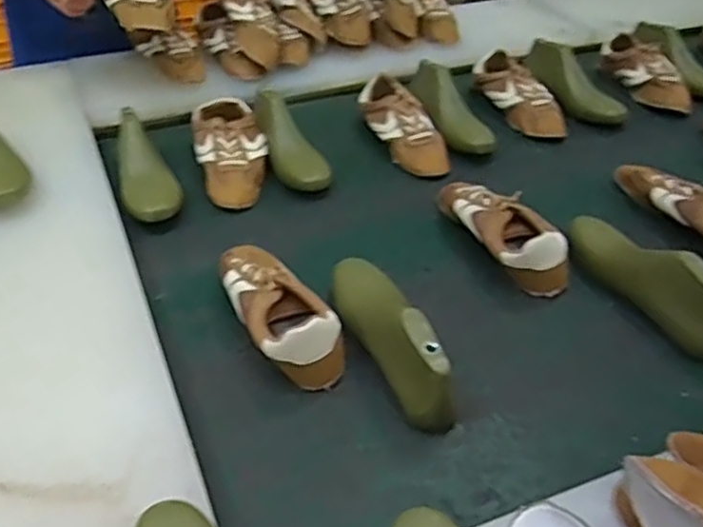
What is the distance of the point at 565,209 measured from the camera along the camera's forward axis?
107.0cm

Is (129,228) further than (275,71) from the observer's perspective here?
No

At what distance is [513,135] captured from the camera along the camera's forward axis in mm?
1162

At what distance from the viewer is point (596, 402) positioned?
735 mm

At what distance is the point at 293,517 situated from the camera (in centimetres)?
60.2

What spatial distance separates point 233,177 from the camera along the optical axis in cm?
97.9

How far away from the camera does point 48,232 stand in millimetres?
822

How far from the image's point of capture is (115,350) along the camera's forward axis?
2.256ft

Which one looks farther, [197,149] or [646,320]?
[197,149]

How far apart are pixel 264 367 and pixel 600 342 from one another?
0.389 m

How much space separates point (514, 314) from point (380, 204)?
26.3 cm

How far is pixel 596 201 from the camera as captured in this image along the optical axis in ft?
3.448

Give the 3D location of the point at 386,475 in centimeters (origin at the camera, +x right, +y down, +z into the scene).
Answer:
(3.2, 19.7, 64.7)

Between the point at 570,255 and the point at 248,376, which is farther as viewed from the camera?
the point at 570,255

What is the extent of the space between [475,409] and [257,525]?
0.249 m

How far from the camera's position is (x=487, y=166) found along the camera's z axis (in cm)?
111.5

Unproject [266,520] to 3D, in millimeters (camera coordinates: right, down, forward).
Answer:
(-75, 224, 600)

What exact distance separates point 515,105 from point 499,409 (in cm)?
65.1

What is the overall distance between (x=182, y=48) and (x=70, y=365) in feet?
2.322

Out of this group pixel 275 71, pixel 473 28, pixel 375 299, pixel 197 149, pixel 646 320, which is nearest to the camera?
pixel 375 299

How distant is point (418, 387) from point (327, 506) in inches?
5.63

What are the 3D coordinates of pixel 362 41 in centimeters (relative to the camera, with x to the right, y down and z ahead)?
(1.9, -41.5, 128.5)

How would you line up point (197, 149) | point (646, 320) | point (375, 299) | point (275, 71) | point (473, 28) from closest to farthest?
point (375, 299) → point (646, 320) → point (197, 149) → point (275, 71) → point (473, 28)
